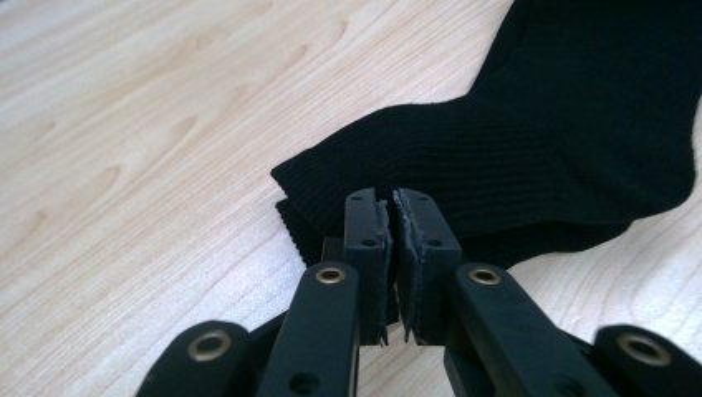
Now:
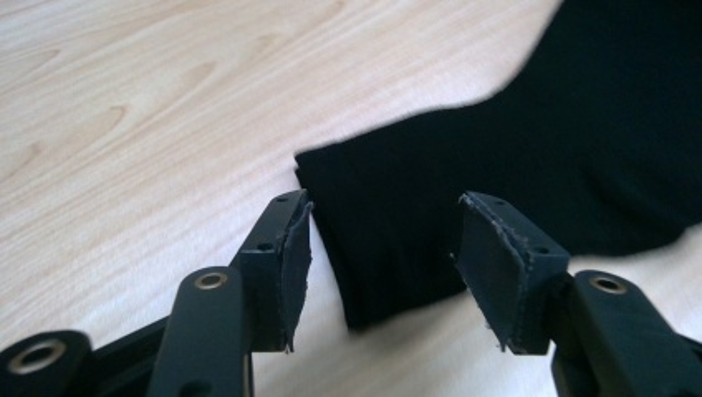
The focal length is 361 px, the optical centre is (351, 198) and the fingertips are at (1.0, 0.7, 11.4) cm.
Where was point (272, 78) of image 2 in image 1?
[249, 124]
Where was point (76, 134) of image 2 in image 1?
[77, 197]
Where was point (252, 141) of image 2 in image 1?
[236, 183]
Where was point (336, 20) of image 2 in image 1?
[302, 63]
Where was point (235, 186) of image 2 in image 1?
[224, 226]
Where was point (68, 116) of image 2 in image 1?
[68, 182]
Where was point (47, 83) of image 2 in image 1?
[46, 154]
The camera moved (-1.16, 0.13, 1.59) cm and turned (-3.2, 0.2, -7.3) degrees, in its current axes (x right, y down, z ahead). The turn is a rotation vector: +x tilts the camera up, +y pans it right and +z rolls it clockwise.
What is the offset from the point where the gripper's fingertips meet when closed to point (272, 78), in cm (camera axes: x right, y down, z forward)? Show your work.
Match in image 1: (249, 124)
Lens distortion: small
Corrected for the turn = (249, 124) rotated by (3.2, -0.2, 7.3) degrees = (258, 90)
Shift in x = 258 - 272 = -14 px
Pixels from centre = 258 - 351 = -93 px
Depth = (focal length * move right - pixels from centre * move ahead) / shift = (361 * (-1.16) - (-93) * 1.59) / (-14) = (-418.76 - (-147.87)) / (-14) = -270.89 / (-14) = 19.3 cm
Right of the camera = (x - centre x) * depth / focal length = (272 - 351) * 19.3 / 361 = -4.2 cm
Down from the camera = (y - centre y) * depth / focal length = (78 - 198) * 19.3 / 361 = -6.4 cm
Offset = (right, down, depth) - fingertips = (-4.2, -6.4, 19.3) - (1.0, 0.7, 11.4) = (-5.2, -7.1, 7.9) cm
Between the fingers? no
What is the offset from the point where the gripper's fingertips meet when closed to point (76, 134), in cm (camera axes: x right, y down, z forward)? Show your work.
Match in image 1: (77, 197)
Lens distortion: small
Corrected for the turn = (77, 197) rotated by (3.2, -0.2, 7.3) degrees = (77, 142)
Shift in y = 142 - 134 = 8 px, too small to triangulate
Depth by eye ≈ 17.6 cm
Right of the camera = (x - centre x) * depth / focal length = (76 - 351) * 17.6 / 361 = -13.4 cm
Down from the camera = (y - centre y) * depth / focal length = (134 - 198) * 17.6 / 361 = -3.1 cm
Offset = (right, down, depth) - fingertips = (-13.4, -3.1, 17.6) - (1.0, 0.7, 11.4) = (-14.4, -3.8, 6.2) cm
Between the fingers? no
